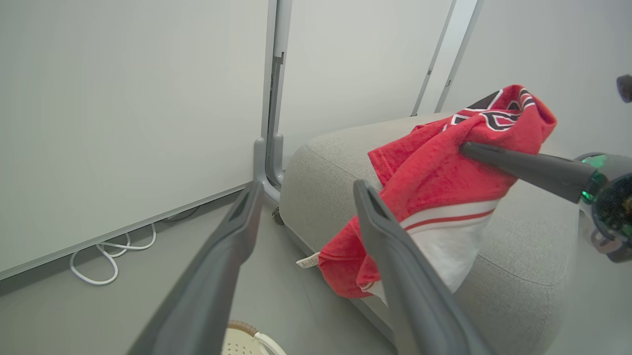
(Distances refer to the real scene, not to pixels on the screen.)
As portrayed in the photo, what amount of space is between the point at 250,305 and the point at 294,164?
347 mm

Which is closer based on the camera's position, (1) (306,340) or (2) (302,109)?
(1) (306,340)

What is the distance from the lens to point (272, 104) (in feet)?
2.519

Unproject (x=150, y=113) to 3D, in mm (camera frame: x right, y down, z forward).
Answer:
(-367, -125, 526)

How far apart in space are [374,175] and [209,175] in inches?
19.47

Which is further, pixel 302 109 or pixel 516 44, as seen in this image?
pixel 516 44

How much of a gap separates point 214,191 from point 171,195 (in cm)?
12.6

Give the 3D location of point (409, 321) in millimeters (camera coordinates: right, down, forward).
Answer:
(22, 35, 55)

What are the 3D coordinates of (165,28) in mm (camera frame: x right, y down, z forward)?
(-307, -288, 476)

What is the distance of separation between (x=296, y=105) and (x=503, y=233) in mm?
680

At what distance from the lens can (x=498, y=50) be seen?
113.6 centimetres

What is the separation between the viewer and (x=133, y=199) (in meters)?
0.580

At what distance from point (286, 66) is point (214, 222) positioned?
1.770ft

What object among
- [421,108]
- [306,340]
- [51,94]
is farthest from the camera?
[421,108]

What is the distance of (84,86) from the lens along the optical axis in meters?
0.425

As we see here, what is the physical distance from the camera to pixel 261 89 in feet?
2.333

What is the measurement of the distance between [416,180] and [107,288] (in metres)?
0.706

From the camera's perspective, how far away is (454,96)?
1363mm

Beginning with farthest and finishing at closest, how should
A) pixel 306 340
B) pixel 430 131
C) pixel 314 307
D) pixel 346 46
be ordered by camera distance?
pixel 346 46
pixel 314 307
pixel 306 340
pixel 430 131

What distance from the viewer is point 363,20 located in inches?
33.88

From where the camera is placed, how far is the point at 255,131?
30.08 inches

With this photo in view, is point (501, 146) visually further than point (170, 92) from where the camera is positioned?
No

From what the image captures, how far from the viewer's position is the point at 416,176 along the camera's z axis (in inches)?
7.61
